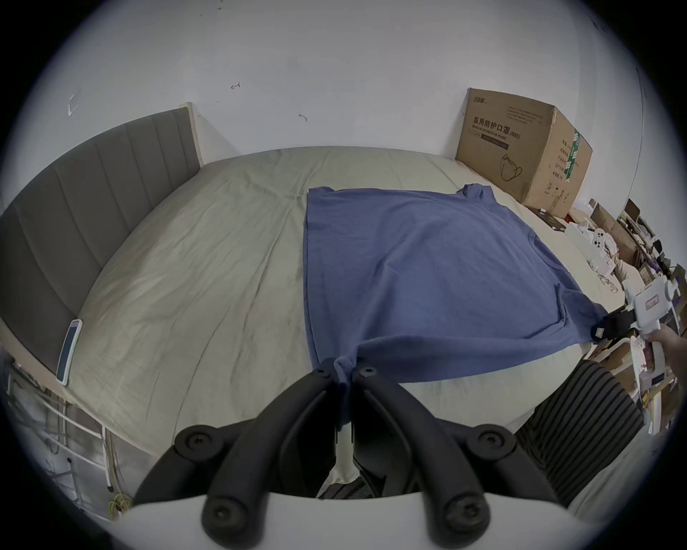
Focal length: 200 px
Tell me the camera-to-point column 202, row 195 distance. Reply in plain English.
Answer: Maybe 511 millimeters.
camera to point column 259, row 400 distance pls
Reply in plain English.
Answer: The camera is 168 millimeters from point column 259, row 400.
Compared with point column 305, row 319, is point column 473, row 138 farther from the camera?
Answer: Yes
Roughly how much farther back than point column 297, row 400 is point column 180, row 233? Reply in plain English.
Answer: Just about 299 millimeters.
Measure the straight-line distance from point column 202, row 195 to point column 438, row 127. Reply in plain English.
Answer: I get 1242 millimeters.
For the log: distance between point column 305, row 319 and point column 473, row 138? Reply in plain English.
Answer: 1293 millimeters or so.
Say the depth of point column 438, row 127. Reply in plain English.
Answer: That's 900 millimeters.
